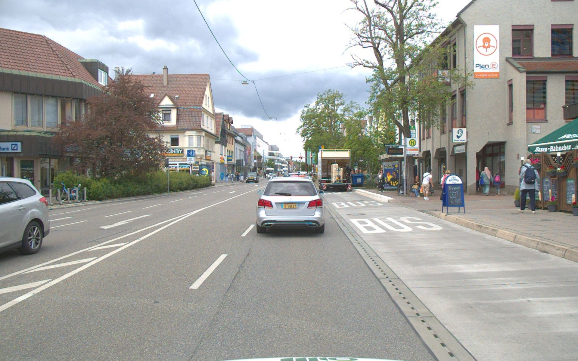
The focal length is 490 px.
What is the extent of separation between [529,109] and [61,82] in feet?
103

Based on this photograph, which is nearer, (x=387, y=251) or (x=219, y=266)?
(x=219, y=266)

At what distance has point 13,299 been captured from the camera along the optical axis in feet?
19.4

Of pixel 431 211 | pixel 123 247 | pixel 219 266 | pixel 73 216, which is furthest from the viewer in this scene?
pixel 73 216

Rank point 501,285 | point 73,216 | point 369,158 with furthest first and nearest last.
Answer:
1. point 369,158
2. point 73,216
3. point 501,285

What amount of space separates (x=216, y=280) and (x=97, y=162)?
26.0m

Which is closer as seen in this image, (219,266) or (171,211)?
(219,266)

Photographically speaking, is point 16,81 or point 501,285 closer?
point 501,285

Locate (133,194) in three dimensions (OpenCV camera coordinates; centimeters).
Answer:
(-1143, 115, 3461)

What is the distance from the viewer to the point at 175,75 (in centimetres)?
7150

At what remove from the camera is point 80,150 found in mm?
35552

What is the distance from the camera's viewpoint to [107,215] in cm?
1935

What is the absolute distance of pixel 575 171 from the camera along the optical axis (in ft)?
48.9

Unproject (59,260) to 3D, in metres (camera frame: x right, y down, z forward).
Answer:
(-4.12, 1.40, 8.56)

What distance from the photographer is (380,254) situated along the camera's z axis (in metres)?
9.43

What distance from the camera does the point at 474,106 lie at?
2903 centimetres

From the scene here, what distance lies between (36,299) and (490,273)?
246 inches

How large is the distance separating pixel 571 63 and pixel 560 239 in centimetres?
2328

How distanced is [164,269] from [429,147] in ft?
109

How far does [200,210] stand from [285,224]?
9.48m

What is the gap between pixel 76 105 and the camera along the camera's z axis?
131 ft

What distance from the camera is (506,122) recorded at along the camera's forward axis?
29.1 m

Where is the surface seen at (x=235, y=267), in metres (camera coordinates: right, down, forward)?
(-0.98, 1.43, 8.15)
